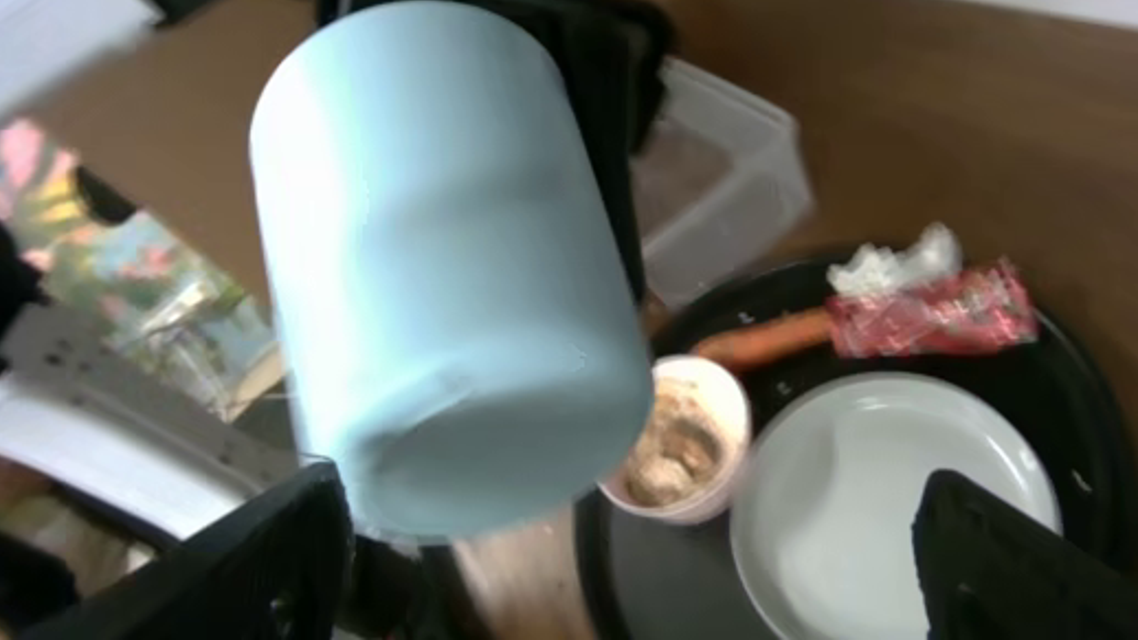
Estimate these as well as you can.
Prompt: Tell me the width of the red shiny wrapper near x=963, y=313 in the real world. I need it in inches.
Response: 2 inches

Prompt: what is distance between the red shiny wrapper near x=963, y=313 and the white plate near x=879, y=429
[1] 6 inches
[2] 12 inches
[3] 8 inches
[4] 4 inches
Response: 4

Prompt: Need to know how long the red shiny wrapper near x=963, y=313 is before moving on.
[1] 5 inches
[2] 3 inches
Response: 1

